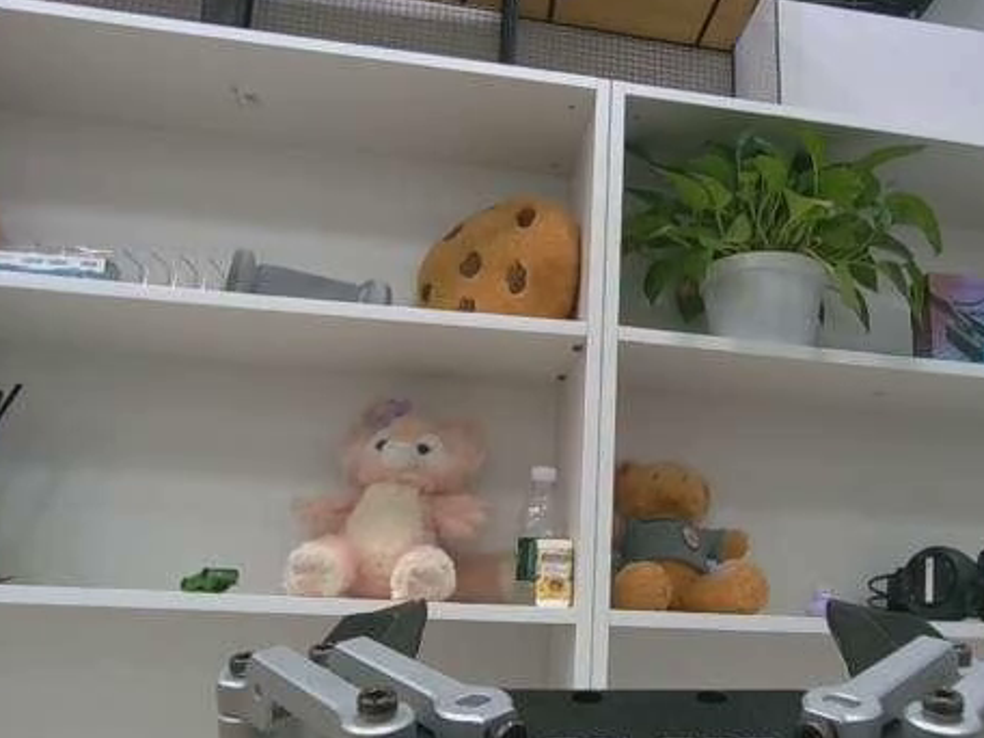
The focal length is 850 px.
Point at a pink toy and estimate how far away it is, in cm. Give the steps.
Position in the image: (378, 534)
Edge pixels: (336, 495), (480, 525)
Apparent size = sqrt((480 - 336)^2 + (525 - 495)^2) = 147 px
Real size: about 19.3 cm
Distance = focal length * real size / apparent size = 850 * 19.3 / 147 = 111.6 cm
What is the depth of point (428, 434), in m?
1.12
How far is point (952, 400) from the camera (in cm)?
124.9
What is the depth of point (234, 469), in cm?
116.1
